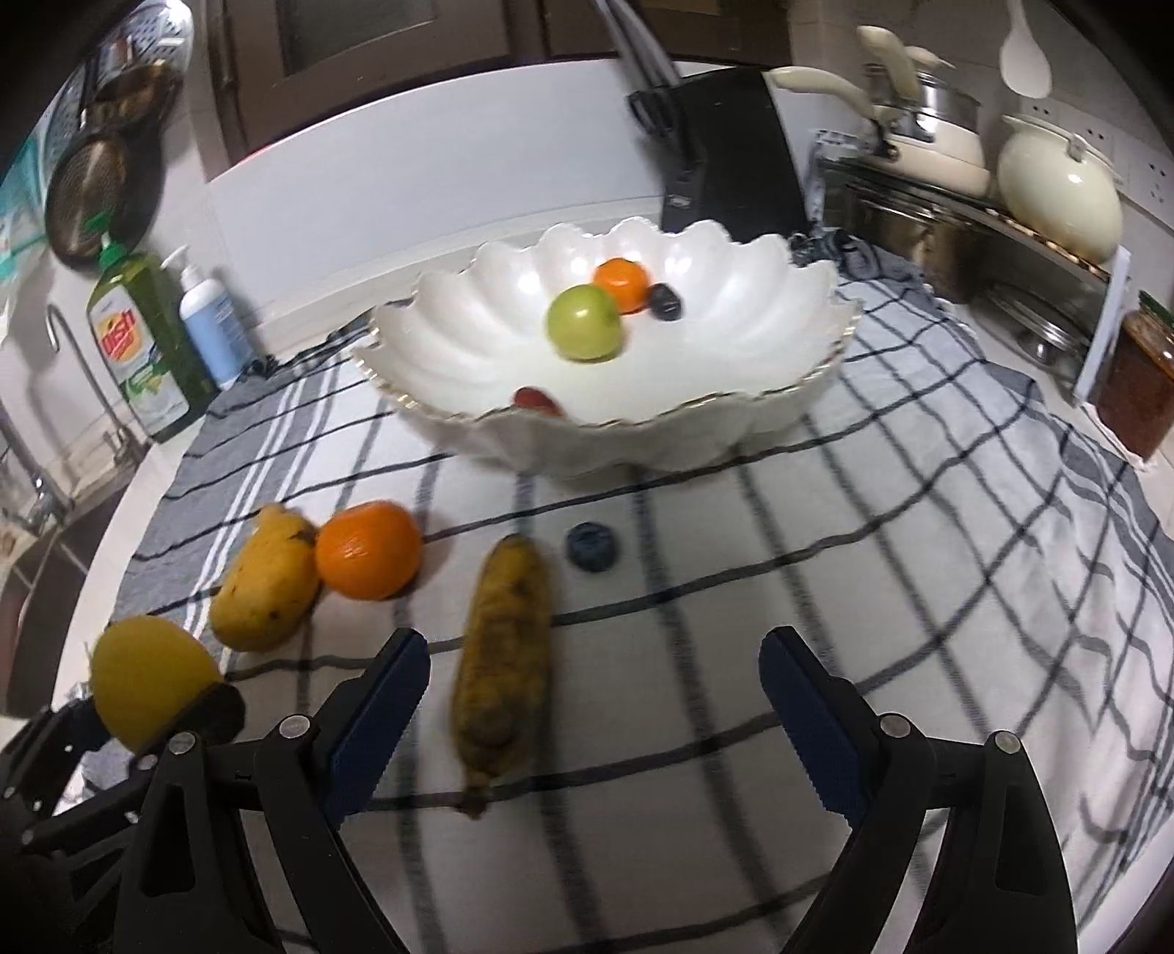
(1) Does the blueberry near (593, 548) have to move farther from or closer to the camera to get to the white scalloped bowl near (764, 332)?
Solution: farther
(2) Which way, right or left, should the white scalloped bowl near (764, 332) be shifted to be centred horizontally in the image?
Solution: left
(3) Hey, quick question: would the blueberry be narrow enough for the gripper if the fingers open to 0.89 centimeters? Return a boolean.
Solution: False
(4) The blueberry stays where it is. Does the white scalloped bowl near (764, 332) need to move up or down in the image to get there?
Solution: down
